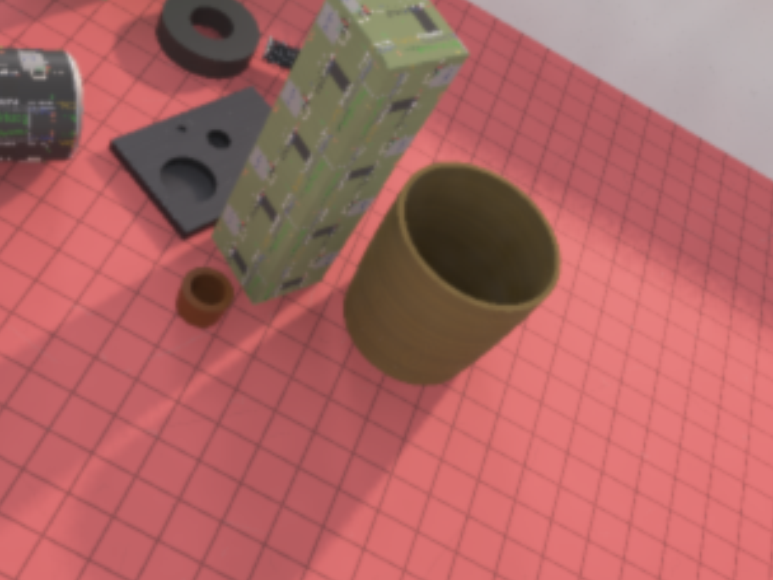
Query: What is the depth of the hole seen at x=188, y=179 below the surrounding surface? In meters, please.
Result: 0.008
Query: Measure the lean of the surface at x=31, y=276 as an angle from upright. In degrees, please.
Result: 90
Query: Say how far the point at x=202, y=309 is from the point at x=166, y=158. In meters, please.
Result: 0.119
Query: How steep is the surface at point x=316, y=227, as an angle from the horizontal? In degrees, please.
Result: 90
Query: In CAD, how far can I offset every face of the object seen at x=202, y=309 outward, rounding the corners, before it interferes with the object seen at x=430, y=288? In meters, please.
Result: 0.076
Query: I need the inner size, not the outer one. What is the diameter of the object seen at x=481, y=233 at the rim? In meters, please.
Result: 0.098
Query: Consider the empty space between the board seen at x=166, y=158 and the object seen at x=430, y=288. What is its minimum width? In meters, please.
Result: 0.073
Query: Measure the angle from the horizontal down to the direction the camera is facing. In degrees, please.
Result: 48
